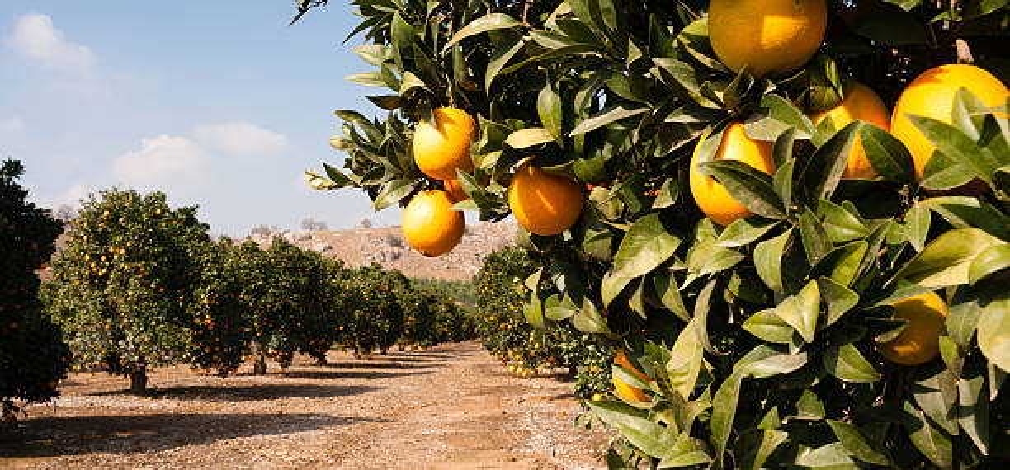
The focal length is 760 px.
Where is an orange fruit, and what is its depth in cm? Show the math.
Position in the image: (939, 103)
Edge pixels: (895, 136), (984, 70)
Size in the image = √((984 − 895)² + (136 − 70)²) = 111 px
Physical size ≈ 7.9 cm
Distance from the camera = focal length × physical size ÷ size in the image = 760 × 7.9 ÷ 111 = 54.1 cm
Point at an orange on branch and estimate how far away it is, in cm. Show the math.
Position in the image: (718, 192)
Edge pixels: (707, 215), (748, 137)
Size in the image = √((748 − 707)² + (215 − 137)²) = 88 px
Physical size ≈ 6.4 cm
Distance from the camera = focal length × physical size ÷ size in the image = 760 × 6.4 ÷ 88 = 55.3 cm
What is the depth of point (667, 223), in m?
0.582
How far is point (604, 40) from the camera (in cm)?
57.3
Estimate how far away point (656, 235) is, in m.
0.579
